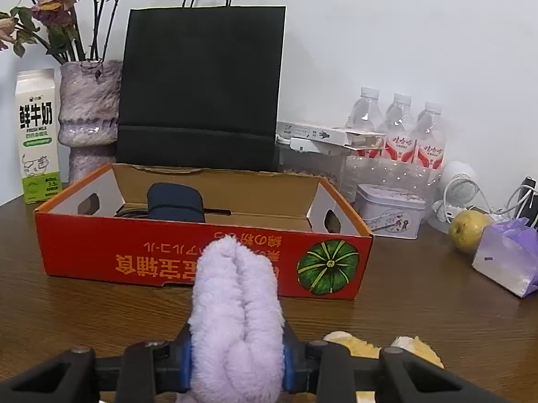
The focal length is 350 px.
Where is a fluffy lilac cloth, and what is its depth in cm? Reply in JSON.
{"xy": [237, 314], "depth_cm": 11.5}
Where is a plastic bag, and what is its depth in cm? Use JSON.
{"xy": [513, 255], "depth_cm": 35.4}
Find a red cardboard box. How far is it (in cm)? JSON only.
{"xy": [296, 220], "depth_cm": 52.2}
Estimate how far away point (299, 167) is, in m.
0.519
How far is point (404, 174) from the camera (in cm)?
54.3
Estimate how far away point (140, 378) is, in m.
0.075
